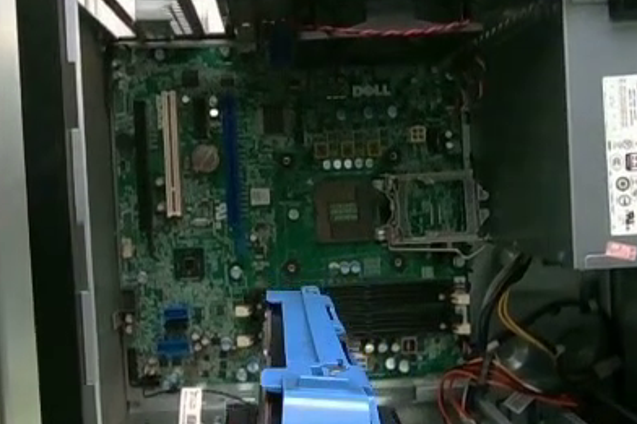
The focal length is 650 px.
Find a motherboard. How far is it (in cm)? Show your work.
Pixel: (272, 173)
Edges: (119, 218), (476, 207)
Span in pixels = √((476 - 119)² + (218 - 207)²) = 357 px
True span ≈ 24.5 cm
Distance = focal length × true span / span in pixels = 650 × 24.5 / 357 = 44.6 cm
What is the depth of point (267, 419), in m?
0.13
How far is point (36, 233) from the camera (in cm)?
29.3
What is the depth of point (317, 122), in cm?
45.0
